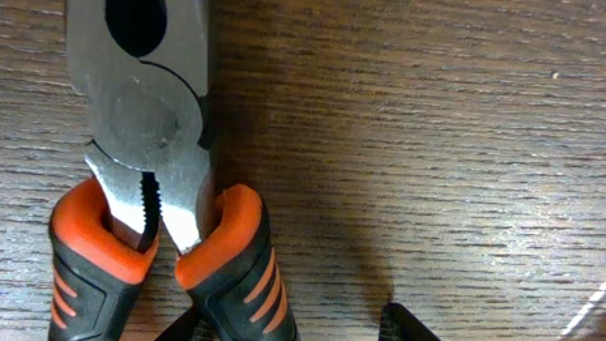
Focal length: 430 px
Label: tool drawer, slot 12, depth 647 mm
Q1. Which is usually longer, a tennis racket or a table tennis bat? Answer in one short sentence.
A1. A tennis racket is usually longer than a table tennis bat.

Q2. What's the range from the camera to the point at (x=233, y=244)?
A2. 2.7 in

Q3. By how much does the camera's distance to the point at (x=588, y=238) exceed its distance to the orange-and-black-handled pliers at pixel (x=154, y=162)?
A3. 1.1 in

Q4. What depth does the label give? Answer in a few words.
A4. 647 mm

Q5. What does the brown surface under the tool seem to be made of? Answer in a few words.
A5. Wood, or a wood-look material

Q6. dist the point at (x=589, y=295) to the orange-and-black-handled pliers at pixel (x=154, y=162)?
A6. 4.0 in

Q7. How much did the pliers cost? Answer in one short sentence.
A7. I can't tell from the photo what the pliers cost.

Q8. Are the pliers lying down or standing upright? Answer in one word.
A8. Lying

